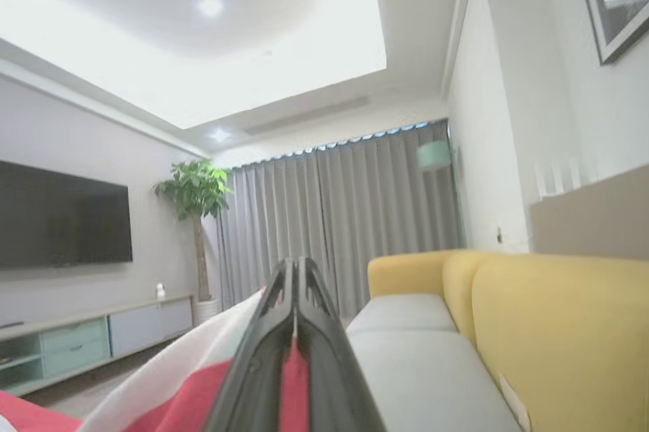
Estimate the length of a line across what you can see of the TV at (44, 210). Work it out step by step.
Physical span ≈ 71.3 cm
Edge pixels: (43, 169), (47, 266)
Span in the image = √((47 − 43)² + (266 − 169)²) = 97 px
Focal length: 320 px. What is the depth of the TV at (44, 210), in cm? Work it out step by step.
Distance = focal length × physical span ÷ span in the image = 320 × 71.3 ÷ 97 = 235.2 cm
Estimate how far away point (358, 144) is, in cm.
380.2
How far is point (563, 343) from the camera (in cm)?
51.5
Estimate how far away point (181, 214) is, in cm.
367.1
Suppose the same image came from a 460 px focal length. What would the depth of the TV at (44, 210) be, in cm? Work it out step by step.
Distance = focal length × physical span ÷ span in the image = 460 × 71.3 ÷ 97 = 338.1 cm
